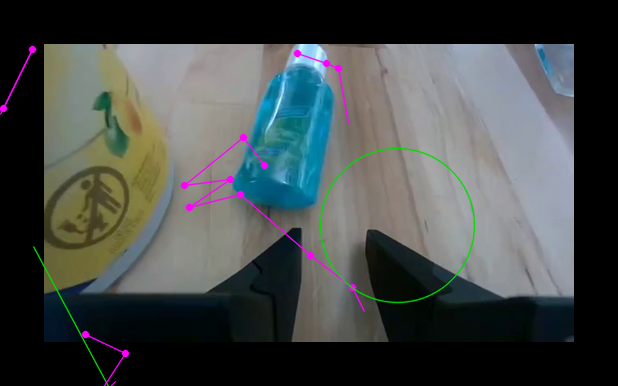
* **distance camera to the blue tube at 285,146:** 4.3 inches
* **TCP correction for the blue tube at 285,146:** left: 0.8 inches; up: 1.4 inches
